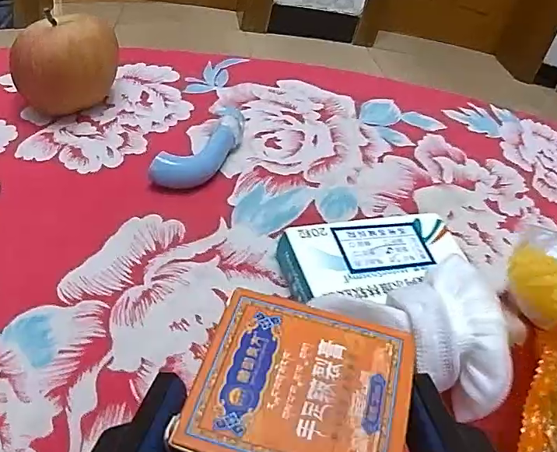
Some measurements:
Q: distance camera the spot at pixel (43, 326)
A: ~18.0 centimetres.
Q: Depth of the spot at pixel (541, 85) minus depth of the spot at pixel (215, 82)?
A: ~178.0 centimetres.
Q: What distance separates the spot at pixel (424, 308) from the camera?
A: ~16.5 centimetres.
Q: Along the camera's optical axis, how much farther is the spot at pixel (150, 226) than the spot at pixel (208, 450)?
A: ~14.2 centimetres.
